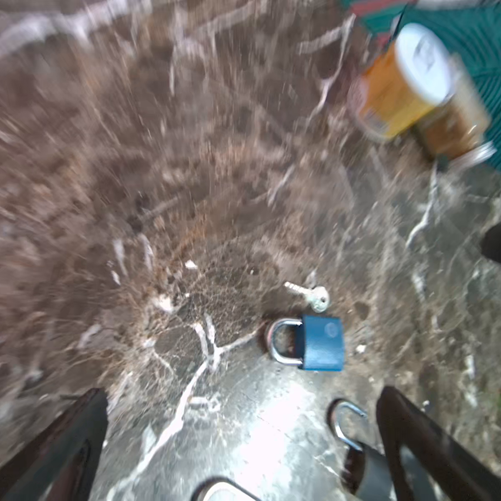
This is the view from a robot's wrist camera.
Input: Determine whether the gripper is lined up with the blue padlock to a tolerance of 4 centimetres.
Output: no
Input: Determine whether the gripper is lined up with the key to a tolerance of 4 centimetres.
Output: no
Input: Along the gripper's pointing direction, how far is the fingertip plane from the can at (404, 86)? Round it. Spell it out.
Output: twenty-two centimetres
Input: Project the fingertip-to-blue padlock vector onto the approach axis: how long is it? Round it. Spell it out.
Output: ten centimetres
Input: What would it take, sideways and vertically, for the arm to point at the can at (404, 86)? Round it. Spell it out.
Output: right by fifteen centimetres, then up by nine centimetres
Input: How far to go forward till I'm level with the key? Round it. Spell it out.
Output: thirteen centimetres
